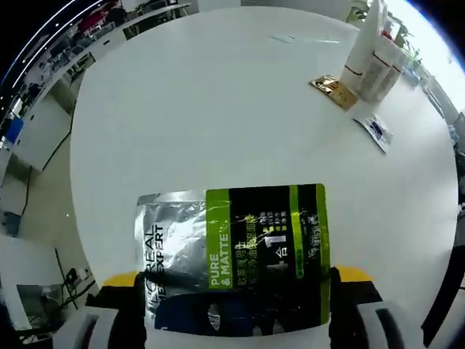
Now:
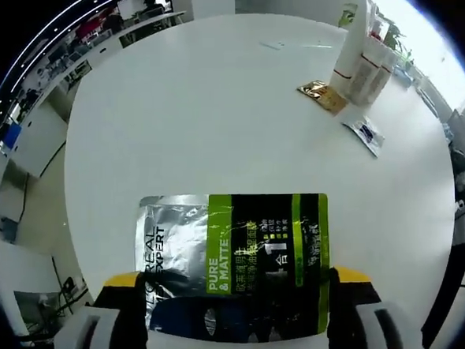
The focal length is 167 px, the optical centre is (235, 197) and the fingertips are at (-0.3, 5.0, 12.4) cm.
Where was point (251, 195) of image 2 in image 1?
[249, 188]
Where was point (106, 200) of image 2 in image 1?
[106, 195]
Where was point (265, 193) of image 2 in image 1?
[262, 186]
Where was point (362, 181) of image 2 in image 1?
[371, 177]
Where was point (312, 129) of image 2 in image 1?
[322, 124]
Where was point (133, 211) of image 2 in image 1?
[132, 209]
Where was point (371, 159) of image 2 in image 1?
[380, 156]
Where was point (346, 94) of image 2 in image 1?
[356, 90]
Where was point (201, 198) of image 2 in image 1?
[198, 194]
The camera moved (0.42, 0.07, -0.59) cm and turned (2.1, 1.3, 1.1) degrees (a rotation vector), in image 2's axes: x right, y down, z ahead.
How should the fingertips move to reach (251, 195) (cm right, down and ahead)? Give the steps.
Match in image 1: (249, 188)
Lens distortion: small
With the camera's turn undone = (249, 188) rotated by (-2.1, -1.3, -1.1) degrees = (245, 194)
Disparity in x = 245 - 251 = -6 px, too small to triangulate
Depth by eye ~ 12.9 cm
Right of the camera = (x - centre x) * depth / focal length = (251 - 235) * 12.9 / 167 = 1.2 cm
Down from the camera = (y - centre y) * depth / focal length = (195 - 197) * 12.9 / 167 = -0.2 cm
Offset = (right, down, depth) - fingertips = (1.2, -0.2, 12.9) - (-0.3, 5.0, 12.4) = (1.5, -5.2, 0.5) cm
Would the fingertips close on that exact spot? no
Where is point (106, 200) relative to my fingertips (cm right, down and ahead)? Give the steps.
Match in image 1: (106, 195)
Lens distortion: too large to triangulate
Depth by eye ~ 13.8 cm
Right of the camera ~ -13.6 cm
Down from the camera ~ 0.3 cm
Offset = (right, down, depth) - fingertips = (-13.6, 0.3, 13.8) - (-0.3, 5.0, 12.4) = (-13.3, -4.7, 1.4) cm
Would the fingertips close on that exact spot? no
